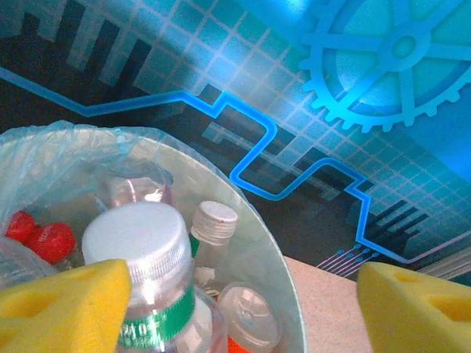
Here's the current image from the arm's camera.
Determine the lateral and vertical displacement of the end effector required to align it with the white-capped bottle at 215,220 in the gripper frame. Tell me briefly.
Go 25 mm to the left and 94 mm down.
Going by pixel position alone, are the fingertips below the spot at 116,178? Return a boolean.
True.
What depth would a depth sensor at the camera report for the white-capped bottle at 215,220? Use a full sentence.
From where the picture was taken, the white-capped bottle at 215,220 is about 271 mm away.
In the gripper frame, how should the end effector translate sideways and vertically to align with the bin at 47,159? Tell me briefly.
Go 146 mm to the left and 24 mm down.
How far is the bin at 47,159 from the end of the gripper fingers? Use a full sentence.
Measured at the fingertips, my distance to the bin is 197 mm.
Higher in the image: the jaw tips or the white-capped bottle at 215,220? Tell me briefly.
The white-capped bottle at 215,220 is higher in the image.
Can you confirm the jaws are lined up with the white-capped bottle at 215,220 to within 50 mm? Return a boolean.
false
